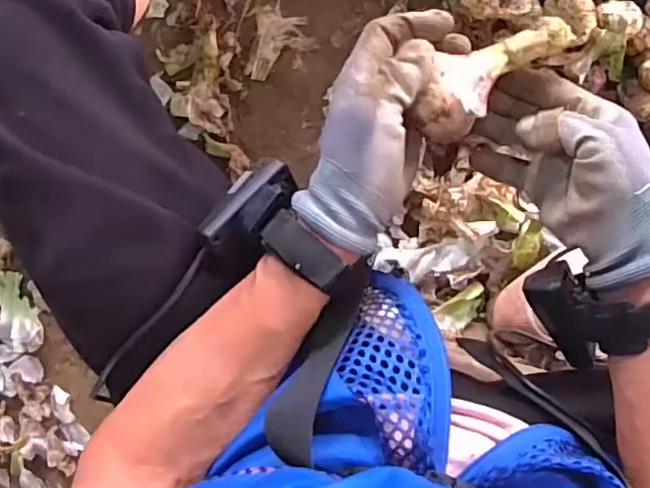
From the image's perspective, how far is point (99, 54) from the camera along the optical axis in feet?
1.114

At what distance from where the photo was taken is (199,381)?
341 mm

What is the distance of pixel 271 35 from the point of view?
26.00 inches

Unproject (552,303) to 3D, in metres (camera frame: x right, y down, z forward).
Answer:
(0.139, 0.040, 0.362)

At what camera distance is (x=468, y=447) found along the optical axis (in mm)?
320

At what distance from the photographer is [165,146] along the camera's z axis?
0.377 metres

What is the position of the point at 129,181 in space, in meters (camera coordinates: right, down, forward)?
(-0.114, -0.032, 0.342)

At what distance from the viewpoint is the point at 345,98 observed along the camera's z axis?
33.1cm

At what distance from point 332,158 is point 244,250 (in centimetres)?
8.7

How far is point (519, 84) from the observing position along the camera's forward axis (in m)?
0.362

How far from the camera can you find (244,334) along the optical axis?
34.4 centimetres

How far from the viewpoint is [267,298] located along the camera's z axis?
346 mm

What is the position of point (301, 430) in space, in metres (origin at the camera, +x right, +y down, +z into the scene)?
(-0.014, 0.093, 0.297)
